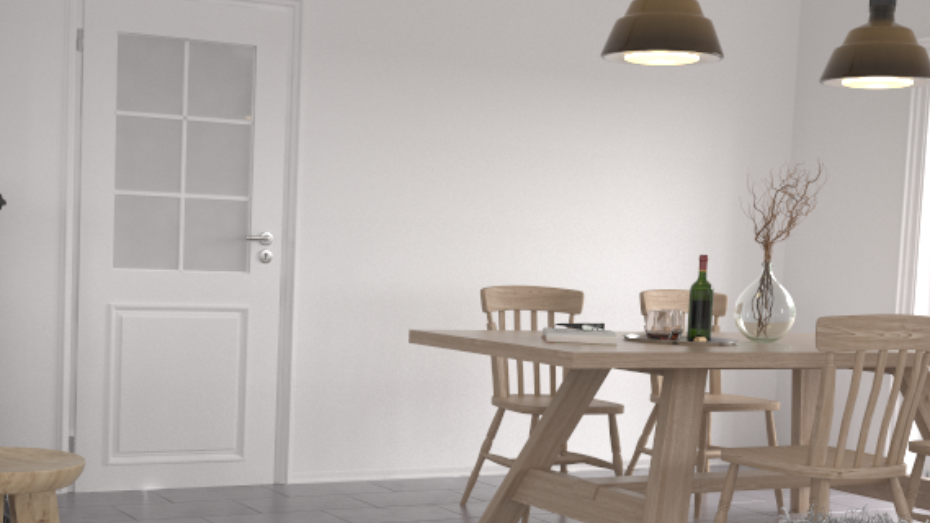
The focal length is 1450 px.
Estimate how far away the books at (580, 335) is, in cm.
485.8
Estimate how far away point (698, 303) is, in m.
4.995
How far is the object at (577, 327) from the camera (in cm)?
485.6
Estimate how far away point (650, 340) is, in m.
5.022
